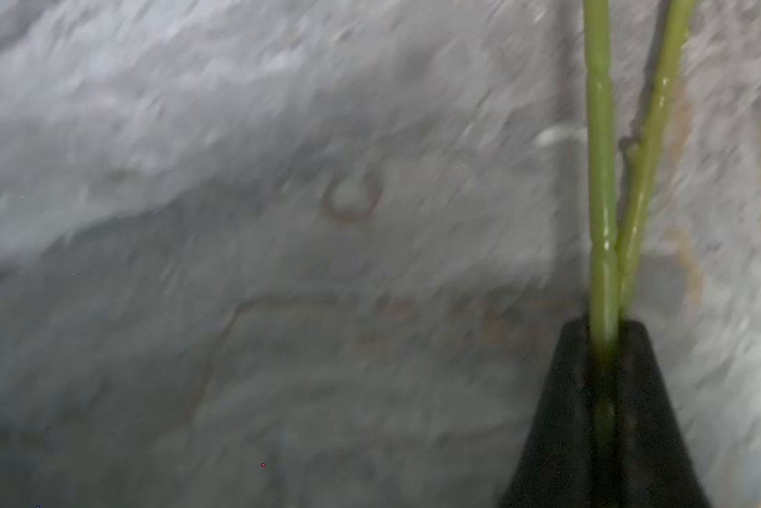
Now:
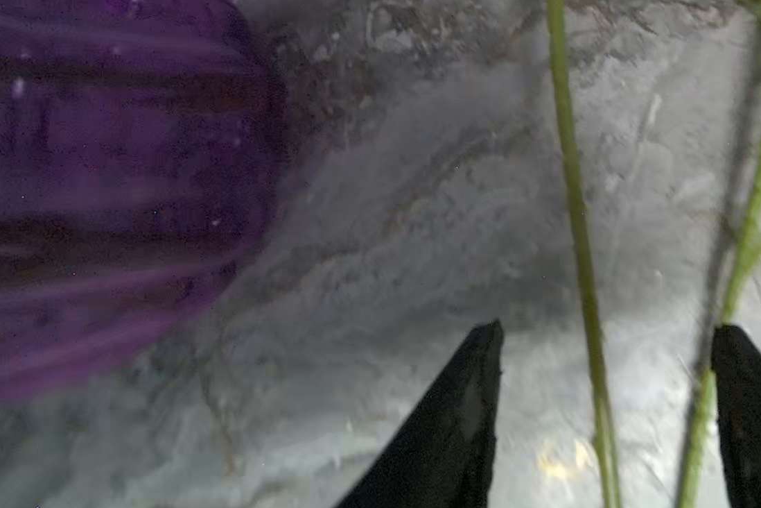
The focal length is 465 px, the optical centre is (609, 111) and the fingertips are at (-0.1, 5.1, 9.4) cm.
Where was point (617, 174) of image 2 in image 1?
out of view
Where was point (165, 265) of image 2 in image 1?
out of view
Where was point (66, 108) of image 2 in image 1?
out of view
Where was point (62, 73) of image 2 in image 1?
out of view
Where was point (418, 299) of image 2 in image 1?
[167, 29]
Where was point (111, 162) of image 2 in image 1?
out of view
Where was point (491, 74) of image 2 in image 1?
out of view
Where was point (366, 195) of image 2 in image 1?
out of view
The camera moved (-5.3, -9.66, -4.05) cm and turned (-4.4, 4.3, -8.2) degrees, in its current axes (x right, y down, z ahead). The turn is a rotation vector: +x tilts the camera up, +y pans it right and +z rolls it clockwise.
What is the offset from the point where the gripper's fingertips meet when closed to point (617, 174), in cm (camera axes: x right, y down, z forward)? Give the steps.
Match in image 1: out of view, so can't triangulate
Estimated depth ~ 14.9 cm
Right of the camera = (x - centre x) * depth / focal length = (617 - 609) * 14.9 / 465 = 0.3 cm
Down from the camera = (y - centre y) * depth / focal length = (174 - 111) * 14.9 / 465 = 2.0 cm
From the fingertips = (right, down, depth) - fingertips = (0.3, 2.0, 14.9) - (-0.1, 5.1, 9.4) = (0.4, -3.1, 5.5) cm
Between the fingers? no
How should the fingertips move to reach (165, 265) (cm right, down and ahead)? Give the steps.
Match in image 1: out of view, so can't triangulate
Estimated depth ~ 10.9 cm
Right of the camera ~ -10.4 cm
Down from the camera ~ 3.4 cm
From the fingertips = (right, down, depth) - fingertips = (-10.4, 3.4, 10.9) - (-0.1, 5.1, 9.4) = (-10.3, -1.7, 1.5) cm
Between the fingers? no
